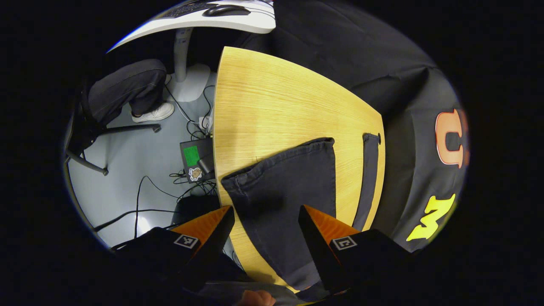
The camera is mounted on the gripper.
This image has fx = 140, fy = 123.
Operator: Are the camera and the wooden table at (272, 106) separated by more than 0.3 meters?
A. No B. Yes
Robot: A
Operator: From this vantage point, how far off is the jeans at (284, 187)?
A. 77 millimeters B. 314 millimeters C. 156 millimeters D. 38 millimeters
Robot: C
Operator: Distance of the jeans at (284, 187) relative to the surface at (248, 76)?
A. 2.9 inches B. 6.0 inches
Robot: B
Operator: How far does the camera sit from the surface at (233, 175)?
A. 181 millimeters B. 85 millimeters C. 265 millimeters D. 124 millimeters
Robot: D
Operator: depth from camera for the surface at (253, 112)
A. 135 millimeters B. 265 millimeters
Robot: A
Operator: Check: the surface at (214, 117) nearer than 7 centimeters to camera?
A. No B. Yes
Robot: A
